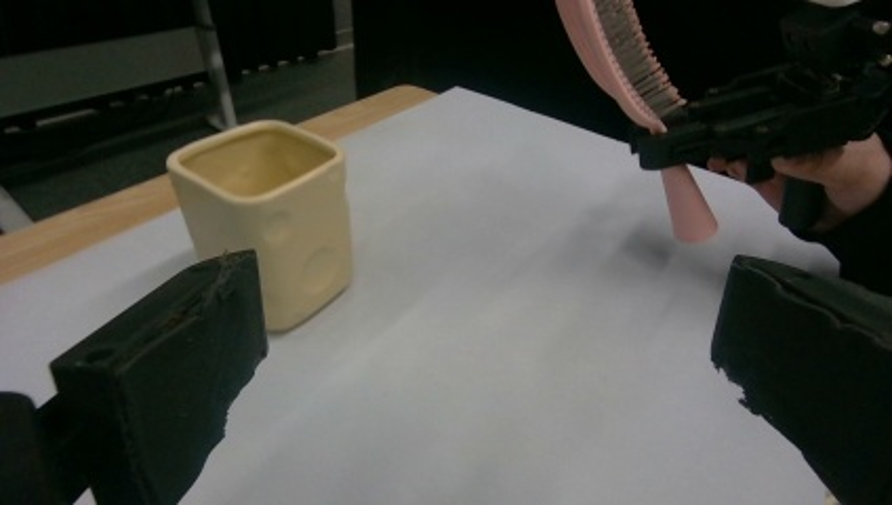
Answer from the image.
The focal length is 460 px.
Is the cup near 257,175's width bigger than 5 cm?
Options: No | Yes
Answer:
Yes
